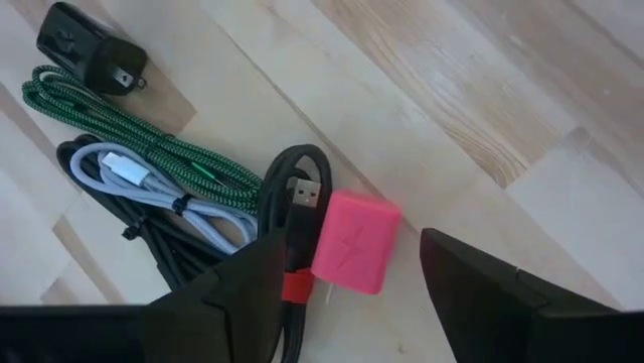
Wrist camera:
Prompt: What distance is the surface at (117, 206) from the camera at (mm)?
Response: Maybe 183 mm.

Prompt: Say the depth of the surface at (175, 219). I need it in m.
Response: Roughly 0.192 m.

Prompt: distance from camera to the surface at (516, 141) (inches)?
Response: Approximately 6.0 in.

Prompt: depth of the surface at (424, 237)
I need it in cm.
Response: I'd say 10.4 cm.

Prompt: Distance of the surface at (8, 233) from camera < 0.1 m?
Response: nope

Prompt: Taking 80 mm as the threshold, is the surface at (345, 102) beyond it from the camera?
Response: yep

